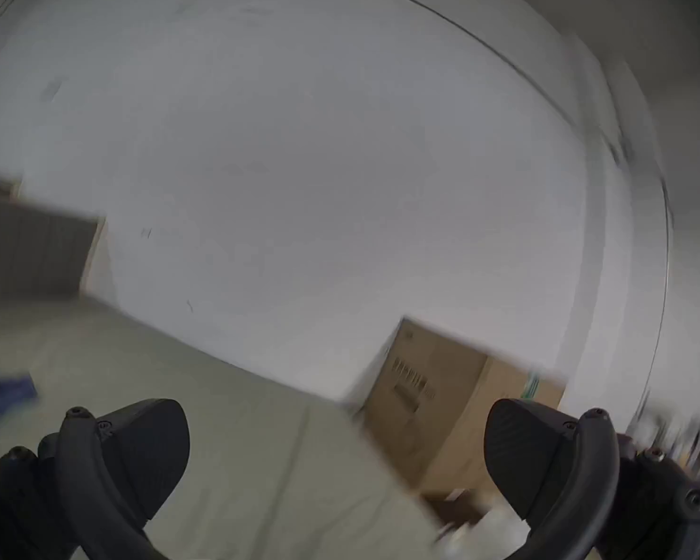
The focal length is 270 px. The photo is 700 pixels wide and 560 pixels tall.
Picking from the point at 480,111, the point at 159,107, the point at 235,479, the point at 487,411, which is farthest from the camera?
the point at 480,111

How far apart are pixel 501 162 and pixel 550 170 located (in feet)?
2.004

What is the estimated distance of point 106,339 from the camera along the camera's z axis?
2.070ft

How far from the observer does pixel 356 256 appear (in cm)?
118.6

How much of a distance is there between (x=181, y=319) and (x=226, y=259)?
1.084 ft

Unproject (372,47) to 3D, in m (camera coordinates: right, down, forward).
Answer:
(0.152, -1.345, 1.168)

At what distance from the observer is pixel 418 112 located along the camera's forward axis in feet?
4.061

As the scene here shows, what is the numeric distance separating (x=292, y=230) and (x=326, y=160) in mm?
359

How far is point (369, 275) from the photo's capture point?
47.47 inches

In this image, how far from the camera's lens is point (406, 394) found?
3.118 feet

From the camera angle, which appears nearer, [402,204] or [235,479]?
[235,479]

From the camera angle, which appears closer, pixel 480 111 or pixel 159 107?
pixel 159 107

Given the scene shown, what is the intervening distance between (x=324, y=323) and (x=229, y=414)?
584 millimetres

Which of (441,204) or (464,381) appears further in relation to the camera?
(441,204)

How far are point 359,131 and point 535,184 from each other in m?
1.270

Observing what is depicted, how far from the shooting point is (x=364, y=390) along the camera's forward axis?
1224mm

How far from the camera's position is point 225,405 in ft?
2.325

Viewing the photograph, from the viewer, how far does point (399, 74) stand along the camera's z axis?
121.0cm

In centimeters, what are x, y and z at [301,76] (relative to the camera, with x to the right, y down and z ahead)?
(-22.6, -101.8, 107.5)

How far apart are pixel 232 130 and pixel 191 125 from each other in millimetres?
210

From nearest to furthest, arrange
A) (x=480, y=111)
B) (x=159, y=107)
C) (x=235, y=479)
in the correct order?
(x=235, y=479) → (x=159, y=107) → (x=480, y=111)

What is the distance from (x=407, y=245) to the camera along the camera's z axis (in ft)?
4.081

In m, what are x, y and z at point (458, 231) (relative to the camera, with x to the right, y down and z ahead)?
(0.562, -0.249, 1.309)
